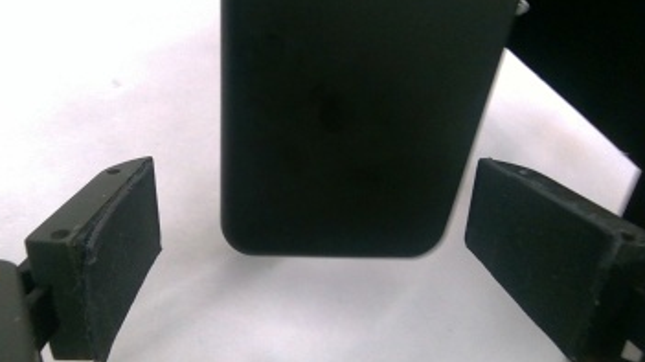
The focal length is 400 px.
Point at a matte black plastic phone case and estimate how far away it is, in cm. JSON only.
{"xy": [364, 33], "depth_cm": 10.4}
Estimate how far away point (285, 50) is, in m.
0.104
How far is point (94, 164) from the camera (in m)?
0.166
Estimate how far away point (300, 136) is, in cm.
11.4
